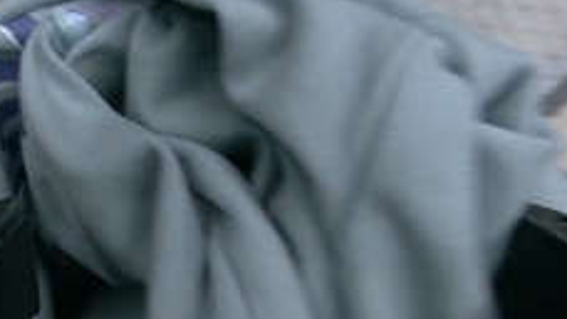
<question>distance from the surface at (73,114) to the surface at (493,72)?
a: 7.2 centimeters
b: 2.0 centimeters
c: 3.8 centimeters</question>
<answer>a</answer>
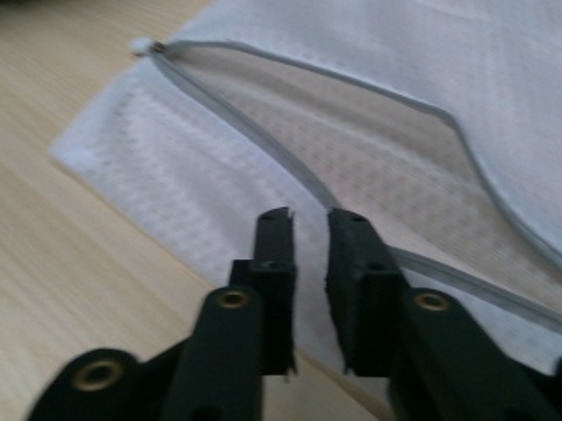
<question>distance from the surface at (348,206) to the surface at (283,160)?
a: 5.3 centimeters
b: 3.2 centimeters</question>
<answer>b</answer>
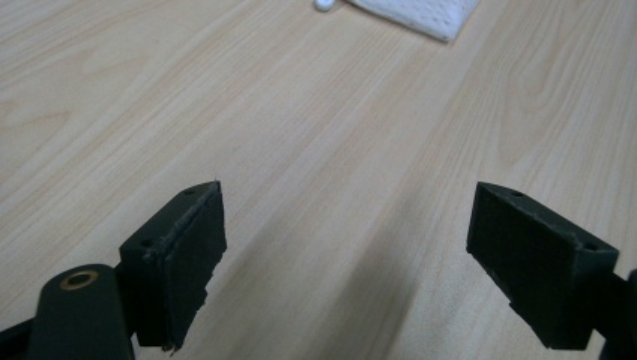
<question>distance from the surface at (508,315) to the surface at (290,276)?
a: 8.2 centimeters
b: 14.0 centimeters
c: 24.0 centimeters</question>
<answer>a</answer>
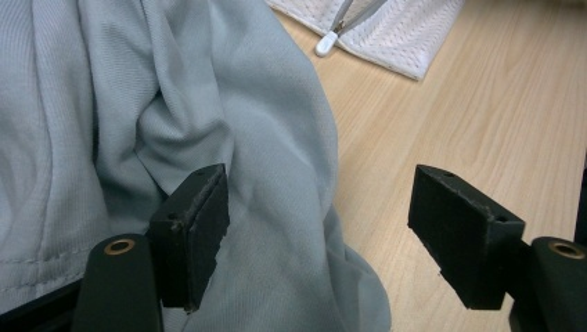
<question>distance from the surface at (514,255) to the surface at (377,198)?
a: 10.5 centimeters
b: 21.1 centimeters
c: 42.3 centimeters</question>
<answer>a</answer>
